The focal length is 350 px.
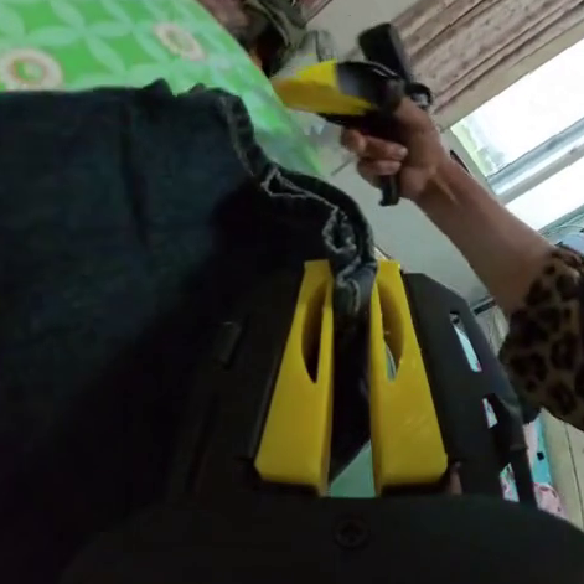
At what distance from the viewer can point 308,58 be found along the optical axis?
1.34 m

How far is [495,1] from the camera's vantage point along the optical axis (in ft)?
3.33

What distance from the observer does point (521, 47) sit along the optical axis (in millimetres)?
1166

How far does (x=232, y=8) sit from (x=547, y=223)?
2629mm

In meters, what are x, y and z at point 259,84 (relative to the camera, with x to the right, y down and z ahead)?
(-0.054, -0.301, 0.456)

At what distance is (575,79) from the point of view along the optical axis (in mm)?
1504

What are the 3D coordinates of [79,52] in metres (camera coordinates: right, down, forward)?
(-0.197, -0.205, 0.234)

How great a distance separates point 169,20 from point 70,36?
18.6 centimetres

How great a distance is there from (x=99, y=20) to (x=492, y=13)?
1629 mm

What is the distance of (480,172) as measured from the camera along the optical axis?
6.589 feet

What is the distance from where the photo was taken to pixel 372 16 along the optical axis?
51.71 inches

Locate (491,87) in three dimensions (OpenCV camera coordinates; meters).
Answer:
(0.985, -1.023, 1.368)

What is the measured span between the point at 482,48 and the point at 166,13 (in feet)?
5.08

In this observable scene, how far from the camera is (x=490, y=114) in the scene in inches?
71.76

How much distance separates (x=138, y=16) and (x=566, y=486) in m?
2.55

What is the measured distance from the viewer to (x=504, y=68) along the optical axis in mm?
1274

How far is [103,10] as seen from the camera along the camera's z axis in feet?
0.91
